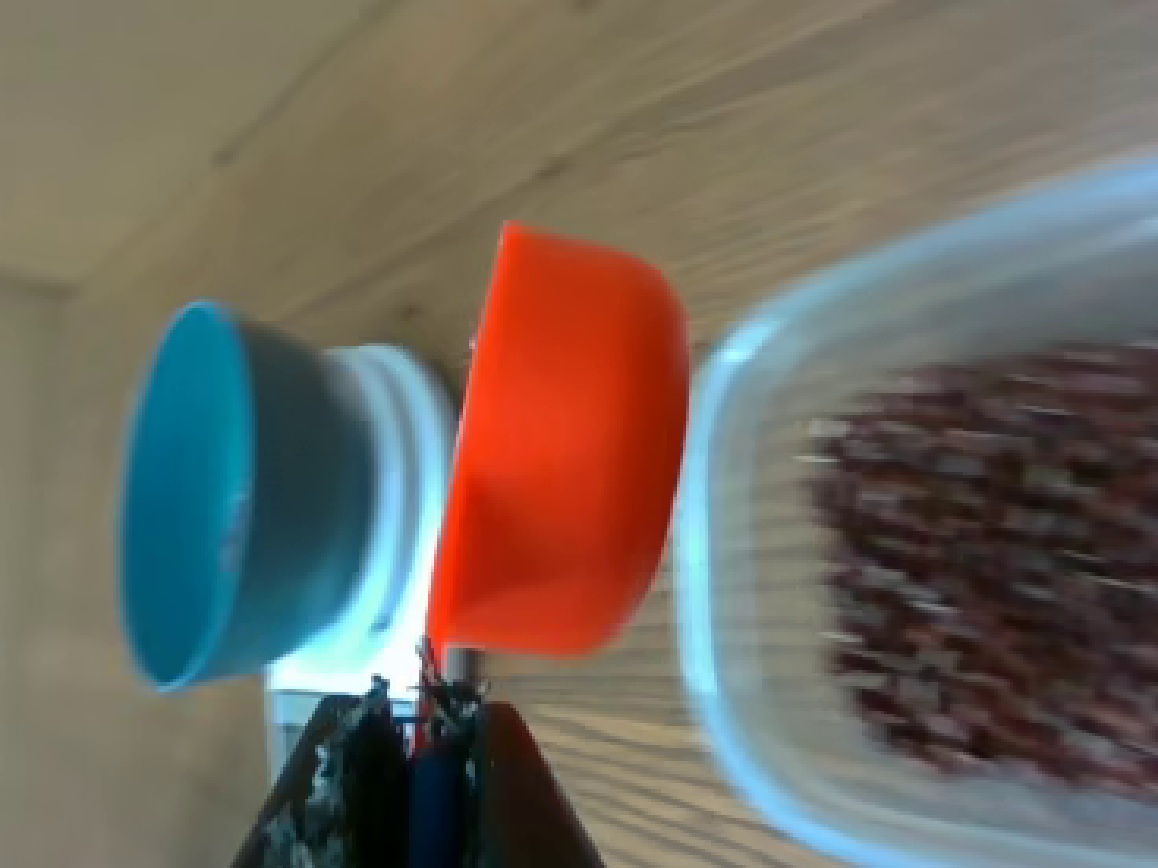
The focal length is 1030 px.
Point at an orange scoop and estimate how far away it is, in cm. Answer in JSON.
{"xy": [567, 451], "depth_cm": 12.8}
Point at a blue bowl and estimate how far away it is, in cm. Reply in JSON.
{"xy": [275, 529], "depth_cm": 38.2}
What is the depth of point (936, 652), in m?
0.215
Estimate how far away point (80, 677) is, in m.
0.882
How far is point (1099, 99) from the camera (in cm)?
24.1
